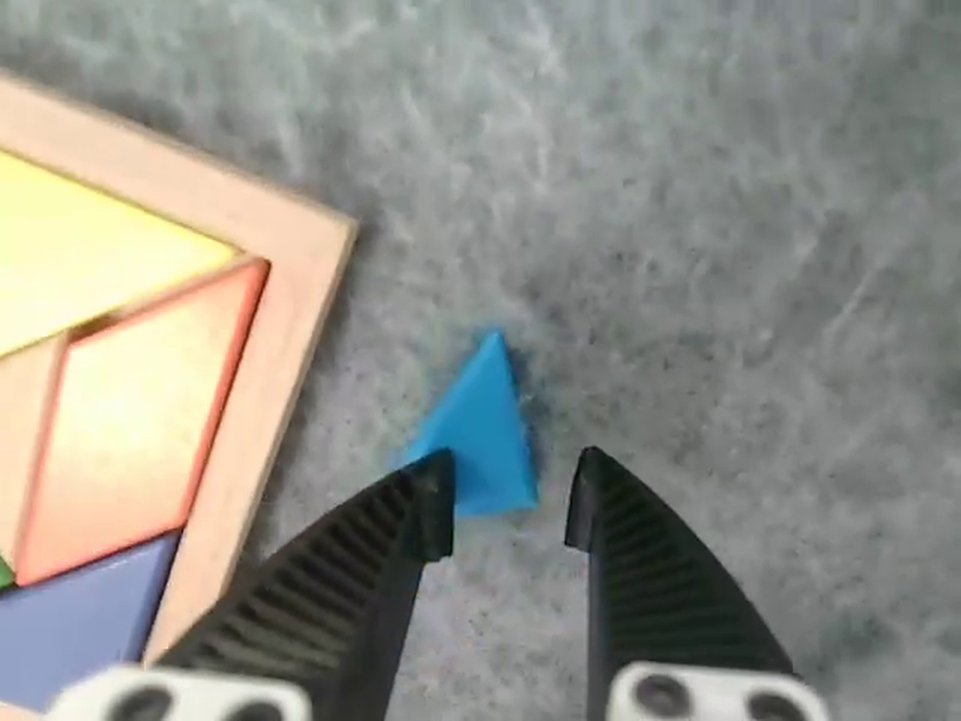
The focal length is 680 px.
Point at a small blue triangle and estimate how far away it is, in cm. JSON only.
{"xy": [481, 428], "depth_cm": 11.6}
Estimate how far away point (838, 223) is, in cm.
11.0
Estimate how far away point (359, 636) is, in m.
0.082
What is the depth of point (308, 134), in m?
0.108
